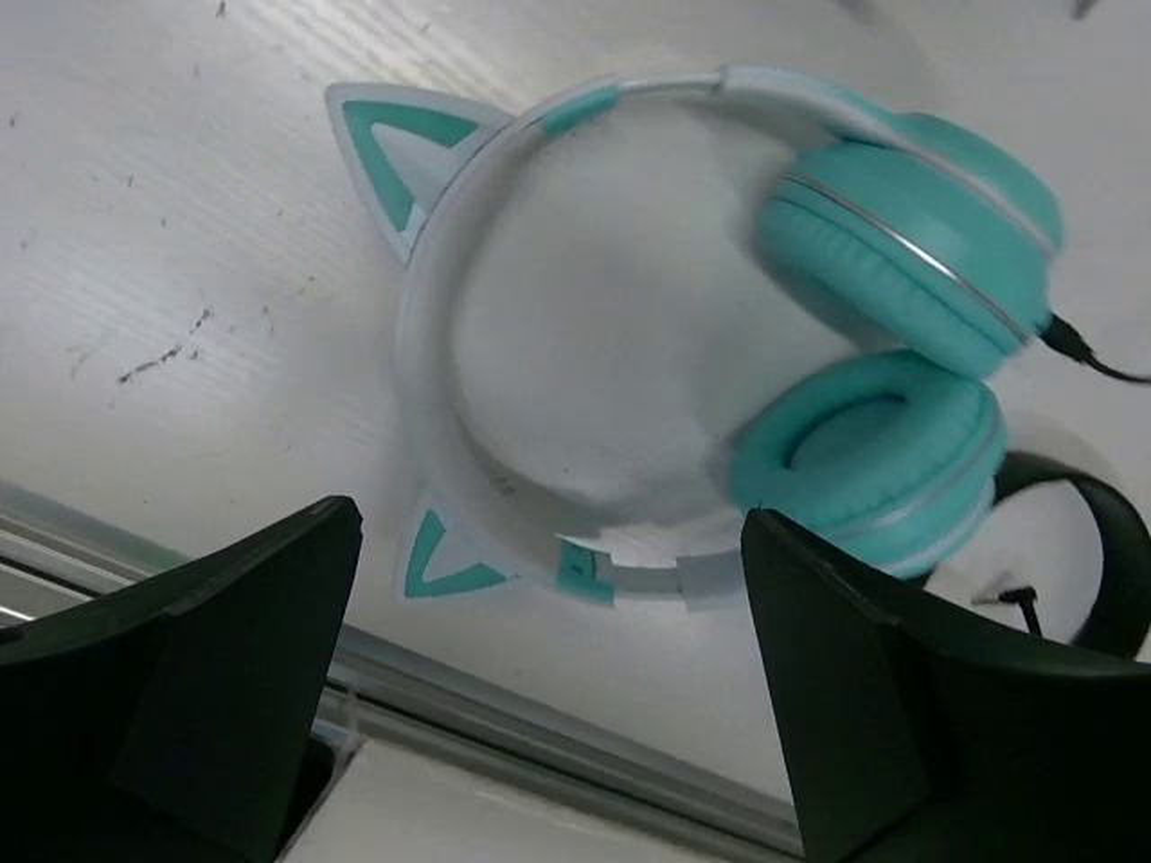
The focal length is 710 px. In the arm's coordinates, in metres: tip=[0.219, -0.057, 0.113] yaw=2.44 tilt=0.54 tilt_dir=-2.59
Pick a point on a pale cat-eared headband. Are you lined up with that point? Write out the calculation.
Pale cat-eared headband: at (432, 342)
Where the gripper would land: (501, 372)
Offset right in the image ≈ -0.023 m
Offset up in the image ≈ 0.012 m
Image right, in the arm's axes = (cos(yaw), sin(yaw)) = (cos(2.44), sin(2.44)) = (-0.764, 0.645)
Image up, in the arm's axes = (-sin(yaw), cos(yaw)) = (-0.645, -0.764)
Move = offset right × image right + offset up × image up = -0.023 × (-0.764, 0.645) + 0.012 × (-0.645, -0.764) = (0.010, -0.024) m
Goal = tip + move = (0.219, -0.057) + (0.010, -0.024) = (0.229, -0.081) m
Distance to move = √(0.010² + (-0.024)²) = 0.026 m
Lined up (within 0.02 m)? 0.026 ≥ 0.02, so no
